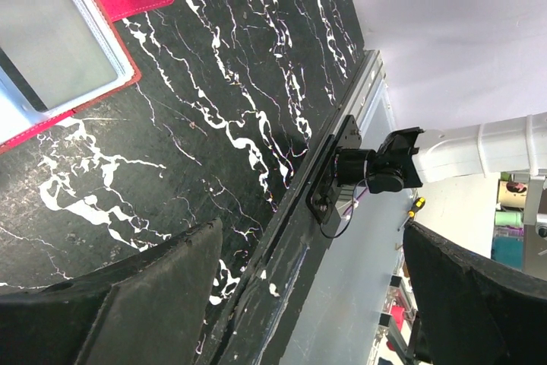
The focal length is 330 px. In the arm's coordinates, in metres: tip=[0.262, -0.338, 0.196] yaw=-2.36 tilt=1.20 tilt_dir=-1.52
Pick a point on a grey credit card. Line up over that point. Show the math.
Grey credit card: at (57, 66)
Where the gripper would land: (98, 195)
Offset right in the picture ~ -0.026 m
Offset up in the picture ~ 0.084 m
Picture right, in the arm's axes = (cos(yaw), sin(yaw)) = (cos(-2.36), sin(-2.36)) = (-0.710, -0.704)
Picture up, in the arm's axes = (-sin(yaw), cos(yaw)) = (0.704, -0.710)
Move = offset right * picture right + offset up * picture up = -0.026 * (-0.710, -0.704) + 0.084 * (0.704, -0.710) = (0.078, -0.041) m
New position = tip + move = (0.262, -0.338) + (0.078, -0.041) = (0.340, -0.379) m
Distance to move = sqrt(0.078**2 + (-0.041)**2) = 0.088 m
Already lined up (within 0.02 m)? 0.088 >= 0.02, so no
